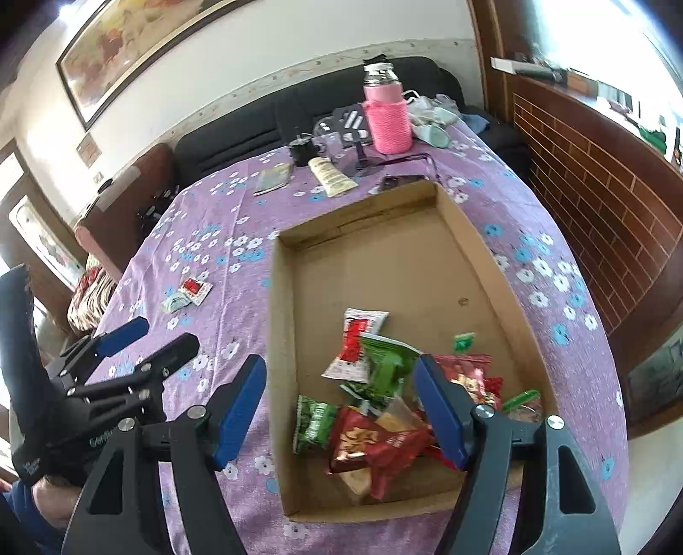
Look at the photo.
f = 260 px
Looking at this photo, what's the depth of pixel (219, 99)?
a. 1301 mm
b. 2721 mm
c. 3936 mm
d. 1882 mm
a. 1301 mm
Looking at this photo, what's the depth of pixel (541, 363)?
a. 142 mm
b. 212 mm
a. 142 mm
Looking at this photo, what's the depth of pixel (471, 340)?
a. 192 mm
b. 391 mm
a. 192 mm
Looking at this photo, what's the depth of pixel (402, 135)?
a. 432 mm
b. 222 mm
a. 432 mm
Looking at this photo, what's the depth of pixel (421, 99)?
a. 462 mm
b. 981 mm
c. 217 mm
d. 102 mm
b. 981 mm
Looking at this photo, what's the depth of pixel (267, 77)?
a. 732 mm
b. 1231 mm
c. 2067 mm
b. 1231 mm
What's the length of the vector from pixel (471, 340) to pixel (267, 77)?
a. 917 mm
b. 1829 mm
b. 1829 mm
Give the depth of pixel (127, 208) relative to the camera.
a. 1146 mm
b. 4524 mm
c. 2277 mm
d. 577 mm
a. 1146 mm
